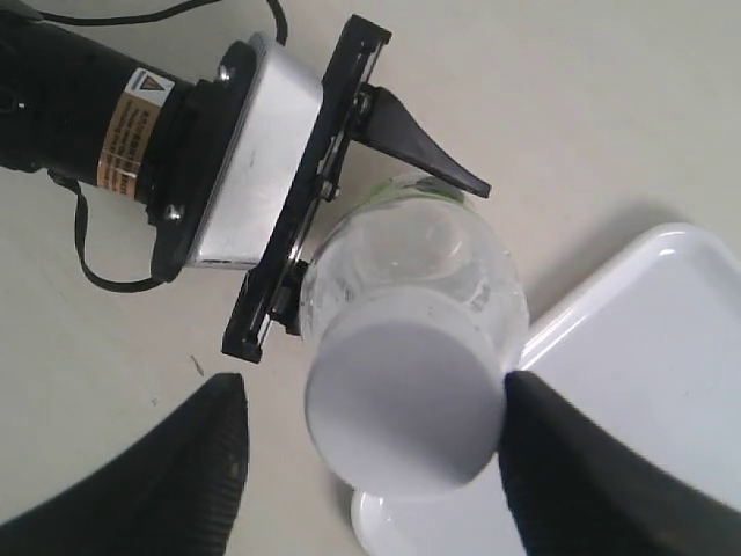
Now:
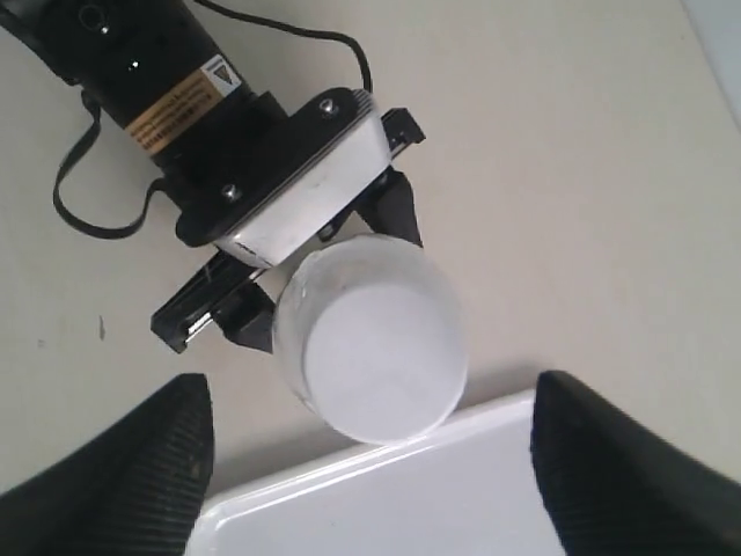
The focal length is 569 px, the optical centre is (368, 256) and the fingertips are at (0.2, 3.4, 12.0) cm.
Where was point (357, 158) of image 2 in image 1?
[279, 112]
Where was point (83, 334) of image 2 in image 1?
[185, 377]
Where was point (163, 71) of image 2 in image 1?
[94, 112]
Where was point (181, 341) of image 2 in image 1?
[254, 350]
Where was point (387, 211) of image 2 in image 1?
[383, 136]
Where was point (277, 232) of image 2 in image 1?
[239, 231]
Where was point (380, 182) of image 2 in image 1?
[362, 108]
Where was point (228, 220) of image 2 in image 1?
[185, 241]
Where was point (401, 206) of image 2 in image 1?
[394, 124]
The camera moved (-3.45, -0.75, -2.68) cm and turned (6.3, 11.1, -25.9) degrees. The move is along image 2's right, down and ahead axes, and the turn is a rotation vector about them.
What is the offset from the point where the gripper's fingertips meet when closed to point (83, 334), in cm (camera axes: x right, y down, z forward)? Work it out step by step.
In image 1: (185, 377)
Lens distortion: small
Corrected for the turn = (185, 377) rotated by (-6.3, -11.1, 25.9) degrees = (-4, 326)
Shift in x = -4 - 83 = -87 px
Pixels from centre = -4 - 368 = -372 px
Depth = (focal length · move right - pixels from centre · move ahead) / shift = (569 · (-3.45) - (-372) · (-2.68)) / (-87) = (-1963.05 - 996.96) / (-87) = -2960.01 / (-87) = 34.0 cm
Right of the camera ≈ -16.8 cm
Down from the camera ≈ 4.6 cm
Offset = (right, down, depth) - fingertips = (-16.8, 4.6, 34.0) - (0.2, 3.4, 12.0) = (-17.0, 1.2, 22.0) cm
Between the fingers? no
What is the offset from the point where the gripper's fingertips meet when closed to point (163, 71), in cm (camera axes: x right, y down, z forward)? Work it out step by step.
In image 1: (94, 112)
Lens distortion: small
Corrected for the turn = (94, 112) rotated by (-6.3, -11.1, 25.9) degrees = (47, 26)
Shift in x = 47 - 163 = -116 px
Pixels from centre = 47 - 368 = -321 px
Depth = (focal length · move right - pixels from centre · move ahead) / shift = (569 · (-3.45) - (-321) · (-2.68)) / (-116) = (-1963.05 - 860.28) / (-116) = -2823.33 / (-116) = 24.3 cm
Right of the camera ≈ -8.6 cm
Down from the camera ≈ -7.8 cm
Offset = (right, down, depth) - fingertips = (-8.6, -7.8, 24.3) - (0.2, 3.4, 12.0) = (-8.8, -11.2, 12.3) cm
Between the fingers? no
